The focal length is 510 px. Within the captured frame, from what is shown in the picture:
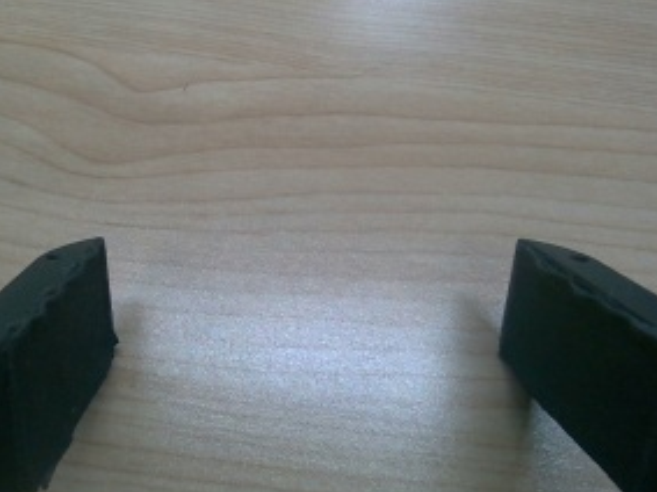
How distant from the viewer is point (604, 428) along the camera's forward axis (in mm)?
73

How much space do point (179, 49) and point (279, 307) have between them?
0.082 m

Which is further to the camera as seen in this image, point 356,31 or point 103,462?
point 356,31

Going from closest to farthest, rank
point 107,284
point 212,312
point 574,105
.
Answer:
point 107,284
point 212,312
point 574,105

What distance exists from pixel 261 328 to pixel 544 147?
0.086 metres

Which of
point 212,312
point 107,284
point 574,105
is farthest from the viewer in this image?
point 574,105

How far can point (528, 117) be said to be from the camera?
0.140 m

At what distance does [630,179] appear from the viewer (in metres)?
0.134

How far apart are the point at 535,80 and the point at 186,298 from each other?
0.366 feet

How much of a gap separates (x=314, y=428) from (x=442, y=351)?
31 millimetres

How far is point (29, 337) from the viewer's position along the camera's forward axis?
0.195ft

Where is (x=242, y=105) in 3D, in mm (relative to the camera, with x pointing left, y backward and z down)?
(23, -132, -37)

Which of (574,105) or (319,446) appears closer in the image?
(319,446)

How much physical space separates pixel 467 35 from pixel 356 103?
4.3 cm

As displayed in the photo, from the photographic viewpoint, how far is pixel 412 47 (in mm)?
148

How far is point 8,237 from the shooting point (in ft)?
0.353

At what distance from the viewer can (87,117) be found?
12.5cm

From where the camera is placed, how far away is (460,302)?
0.373 ft

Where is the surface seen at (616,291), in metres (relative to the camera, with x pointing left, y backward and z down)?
(-0.039, -0.074, 0.006)

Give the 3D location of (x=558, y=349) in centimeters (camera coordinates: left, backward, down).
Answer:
(-3.4, -8.1, 1.5)

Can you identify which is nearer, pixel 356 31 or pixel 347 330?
pixel 347 330

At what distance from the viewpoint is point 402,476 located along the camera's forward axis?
9.6 cm
